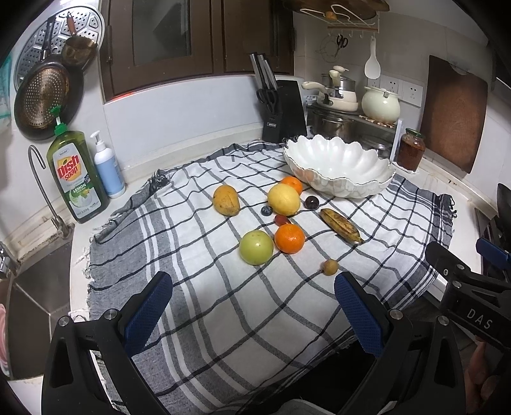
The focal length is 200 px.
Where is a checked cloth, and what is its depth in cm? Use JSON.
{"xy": [240, 330], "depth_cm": 20.4}
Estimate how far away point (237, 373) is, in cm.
16.3
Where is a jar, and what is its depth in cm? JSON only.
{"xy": [412, 147], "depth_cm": 47.6}
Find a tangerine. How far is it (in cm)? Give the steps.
Pixel: (290, 238)
Endpoints: (277, 230), (302, 247)
Span in pixels = √((302 - 277)² + (247 - 230)²) = 30 px
Real span ≈ 4.5 cm
Distance = focal length × real span / span in pixels = 200 × 4.5 / 30 = 30.0 cm
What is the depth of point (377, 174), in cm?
43.6
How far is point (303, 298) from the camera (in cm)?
23.4
